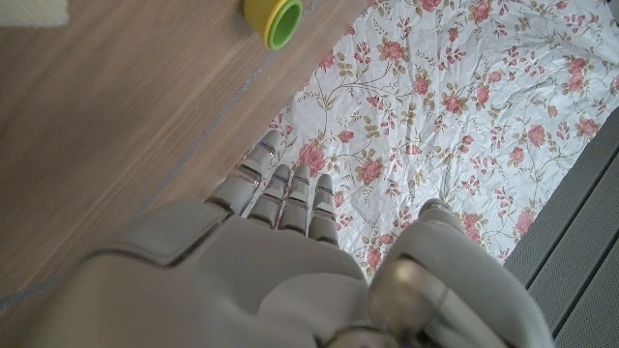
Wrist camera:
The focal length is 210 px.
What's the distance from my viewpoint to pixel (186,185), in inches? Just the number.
15.0
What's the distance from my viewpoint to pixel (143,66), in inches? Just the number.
6.4
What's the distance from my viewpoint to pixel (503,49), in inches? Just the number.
26.7
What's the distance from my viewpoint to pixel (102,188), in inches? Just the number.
8.4
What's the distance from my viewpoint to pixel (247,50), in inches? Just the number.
10.3
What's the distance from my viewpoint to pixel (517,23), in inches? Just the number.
27.0
